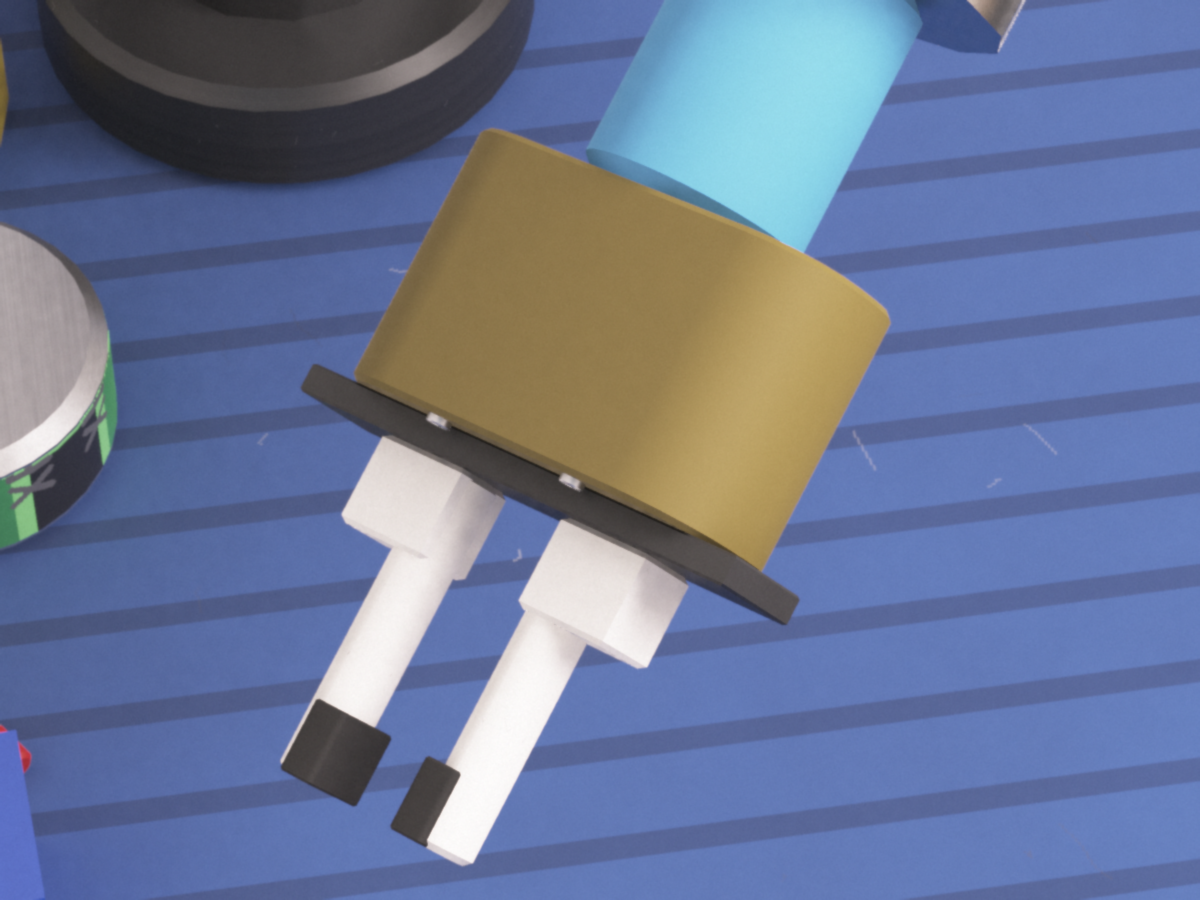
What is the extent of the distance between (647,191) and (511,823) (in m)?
0.247

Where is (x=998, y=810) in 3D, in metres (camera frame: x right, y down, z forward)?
(0.090, 0.082, 1.045)

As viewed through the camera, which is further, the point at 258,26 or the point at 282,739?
the point at 258,26

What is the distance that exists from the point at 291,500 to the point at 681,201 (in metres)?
0.287

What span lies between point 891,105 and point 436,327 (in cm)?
34.9

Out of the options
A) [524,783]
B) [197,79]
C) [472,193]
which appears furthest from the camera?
[197,79]

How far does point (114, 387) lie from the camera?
1104 mm

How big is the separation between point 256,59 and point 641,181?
1.041ft

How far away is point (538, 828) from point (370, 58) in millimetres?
211

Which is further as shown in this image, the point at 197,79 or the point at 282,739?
the point at 197,79

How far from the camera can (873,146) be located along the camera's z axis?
1168 mm

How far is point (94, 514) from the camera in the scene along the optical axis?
1.095 metres

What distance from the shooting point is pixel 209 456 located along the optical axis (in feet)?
3.629

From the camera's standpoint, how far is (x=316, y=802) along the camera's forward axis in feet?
3.431

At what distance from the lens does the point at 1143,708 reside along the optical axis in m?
1.063

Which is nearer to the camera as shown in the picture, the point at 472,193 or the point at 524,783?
the point at 472,193

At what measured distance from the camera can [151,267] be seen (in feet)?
3.748

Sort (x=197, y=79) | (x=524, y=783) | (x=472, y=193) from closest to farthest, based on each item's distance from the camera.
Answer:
(x=472, y=193) < (x=524, y=783) < (x=197, y=79)

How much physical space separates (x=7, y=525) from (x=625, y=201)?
0.287 m

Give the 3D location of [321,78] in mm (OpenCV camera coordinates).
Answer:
(-69, -91, 1134)

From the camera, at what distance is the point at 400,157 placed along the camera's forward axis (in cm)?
115.8

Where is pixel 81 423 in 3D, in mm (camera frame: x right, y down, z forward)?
(-121, -6, 1075)

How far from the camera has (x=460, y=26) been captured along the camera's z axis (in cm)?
114.5
